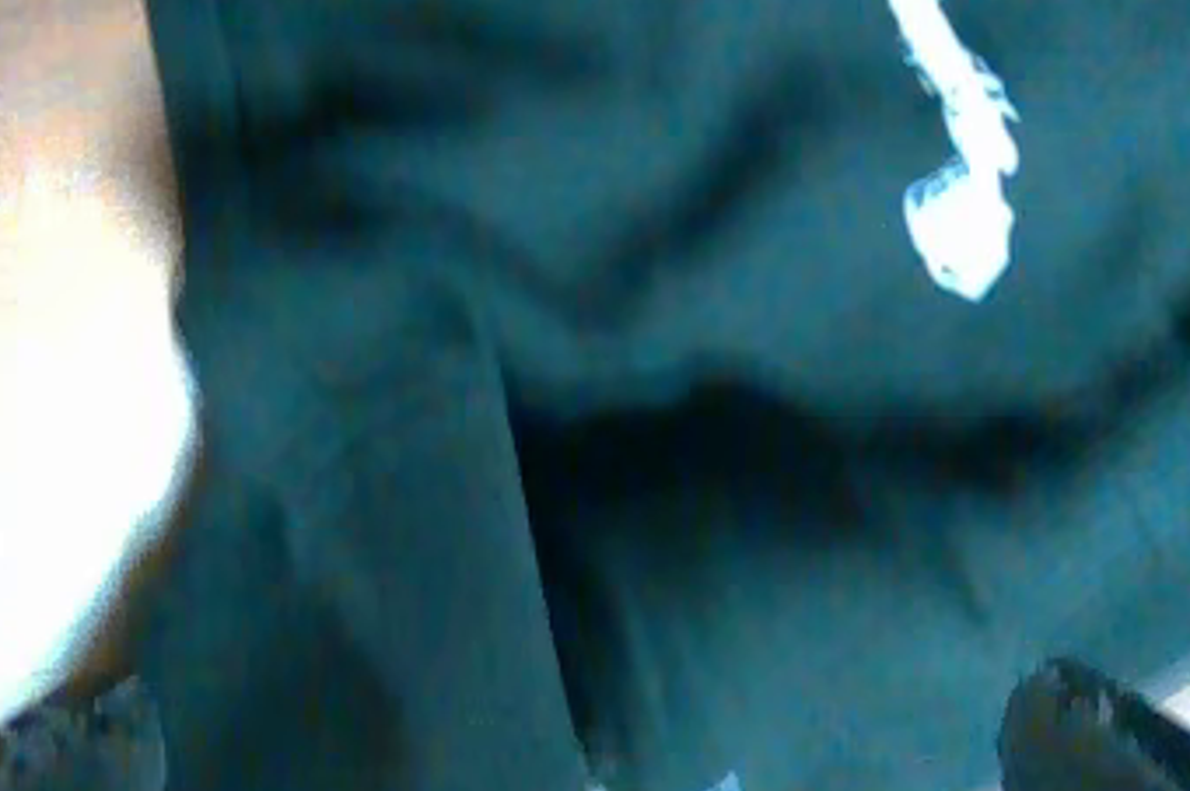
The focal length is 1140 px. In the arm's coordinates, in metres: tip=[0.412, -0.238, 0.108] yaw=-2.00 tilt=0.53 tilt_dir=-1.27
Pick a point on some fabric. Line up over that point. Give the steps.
Fabric: pixel (932, 120)
Spot straight below the gripper: (332, 453)
Offset right in the image ≈ 0.127 m
Offset up in the image ≈ 0.059 m
Image right, in the arm's axes = (cos(yaw), sin(yaw)) = (cos(-2.00), sin(-2.00)) = (-0.416, -0.909)
Image up, in the arm's axes = (-sin(yaw), cos(yaw)) = (0.909, -0.416)
Move = offset right × image right + offset up × image up = 0.127 × (-0.416, -0.909) + 0.059 × (0.909, -0.416) = (0.001, -0.140) m
Goal = tip + move = (0.412, -0.238) + (0.001, -0.140) = (0.413, -0.378) m
Length of the move = √(0.001² + (-0.140)²) = 0.140 m
Lined up before moving (within 0.02 m)? 0.140 ≥ 0.02, so no
